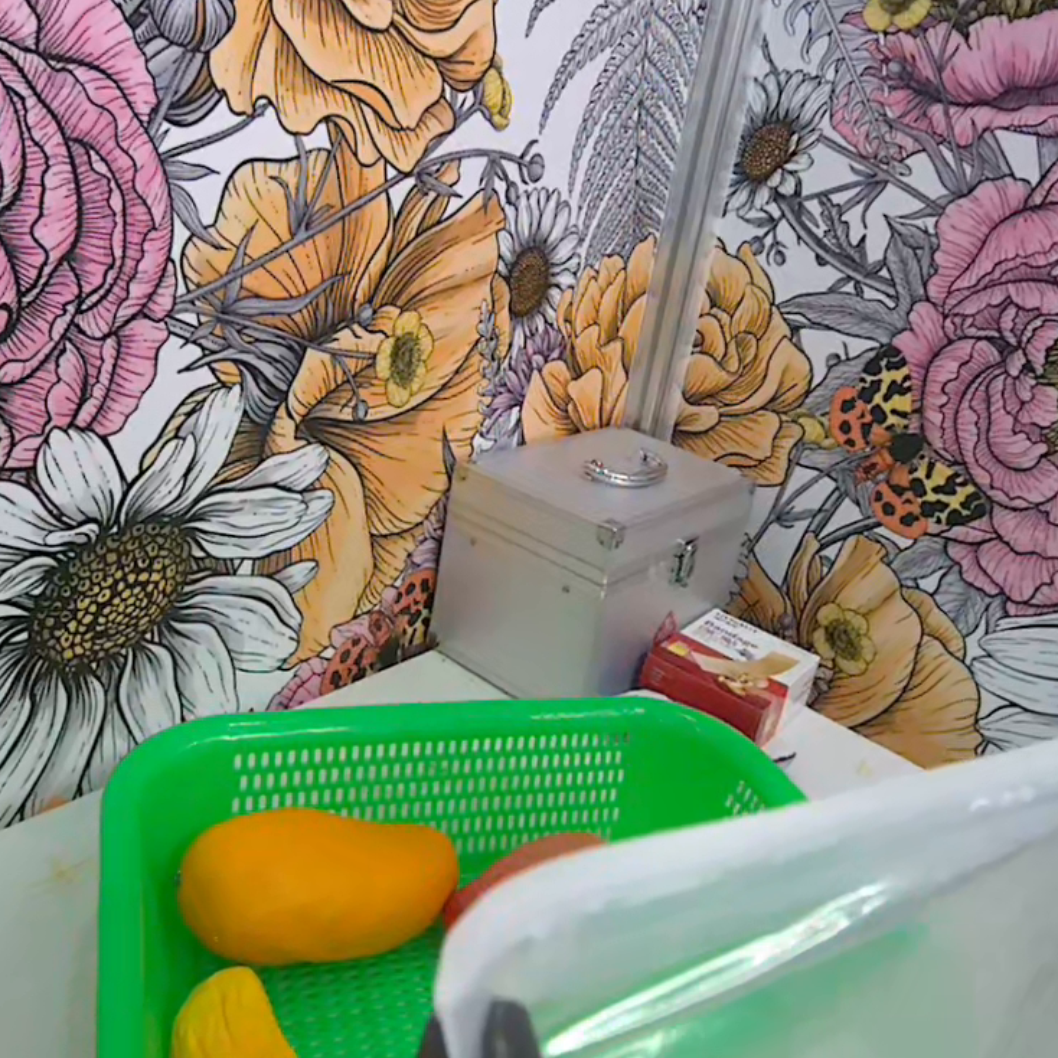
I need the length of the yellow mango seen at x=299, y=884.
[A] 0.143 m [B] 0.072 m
A
